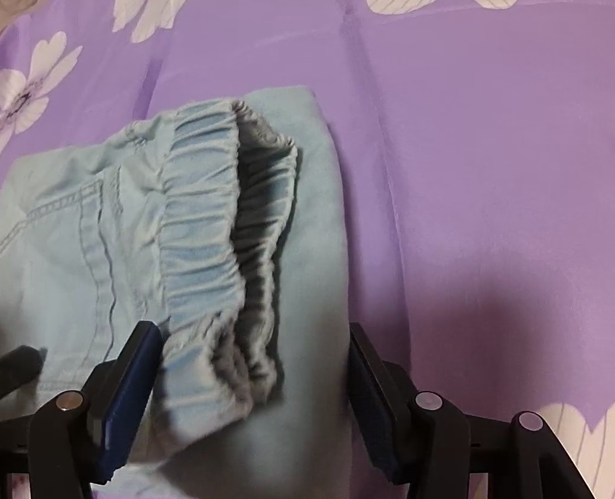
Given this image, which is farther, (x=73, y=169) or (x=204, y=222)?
(x=73, y=169)

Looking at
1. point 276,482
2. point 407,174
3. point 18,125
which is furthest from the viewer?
point 18,125

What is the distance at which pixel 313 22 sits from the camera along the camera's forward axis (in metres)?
0.23

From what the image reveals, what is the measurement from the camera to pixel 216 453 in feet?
0.32

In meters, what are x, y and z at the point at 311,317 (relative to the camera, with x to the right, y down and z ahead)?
(0.002, 0.021, 0.112)

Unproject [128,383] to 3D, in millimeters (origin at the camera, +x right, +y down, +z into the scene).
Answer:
(-42, 33, 77)

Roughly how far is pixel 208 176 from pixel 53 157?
0.433 feet

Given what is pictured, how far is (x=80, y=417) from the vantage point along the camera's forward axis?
0.205 feet

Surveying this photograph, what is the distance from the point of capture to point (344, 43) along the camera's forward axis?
0.21 m

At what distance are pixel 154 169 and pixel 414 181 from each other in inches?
4.30

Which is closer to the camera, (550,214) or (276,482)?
(276,482)

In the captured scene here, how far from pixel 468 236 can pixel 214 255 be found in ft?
0.32

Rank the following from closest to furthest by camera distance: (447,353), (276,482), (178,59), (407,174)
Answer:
1. (276,482)
2. (447,353)
3. (407,174)
4. (178,59)

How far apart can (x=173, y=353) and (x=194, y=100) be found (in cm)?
19.2

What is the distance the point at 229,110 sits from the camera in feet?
0.37

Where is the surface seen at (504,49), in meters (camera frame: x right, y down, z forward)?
(0.123, -0.116, 0.175)

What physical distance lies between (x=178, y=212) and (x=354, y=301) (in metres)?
0.07

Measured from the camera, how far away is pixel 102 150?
155mm

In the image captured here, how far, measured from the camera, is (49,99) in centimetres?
34.4

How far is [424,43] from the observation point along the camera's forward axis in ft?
0.63

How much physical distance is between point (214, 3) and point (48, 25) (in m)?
0.36

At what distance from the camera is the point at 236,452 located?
97 millimetres

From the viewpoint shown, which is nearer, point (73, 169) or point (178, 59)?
point (73, 169)
